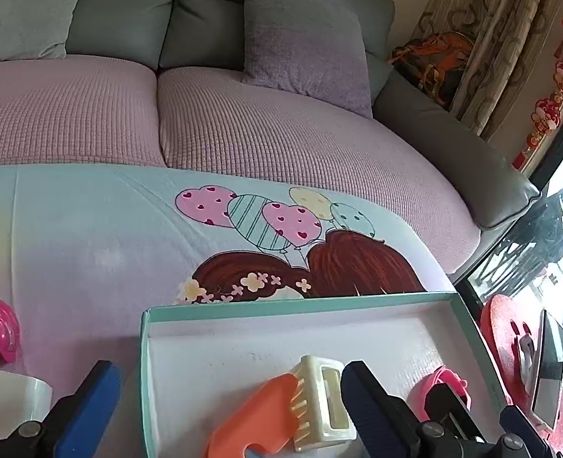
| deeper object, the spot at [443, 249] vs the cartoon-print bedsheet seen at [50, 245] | The spot at [443, 249]. |
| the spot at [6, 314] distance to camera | 115 mm. |
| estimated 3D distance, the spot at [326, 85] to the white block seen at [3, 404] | 860 mm. |
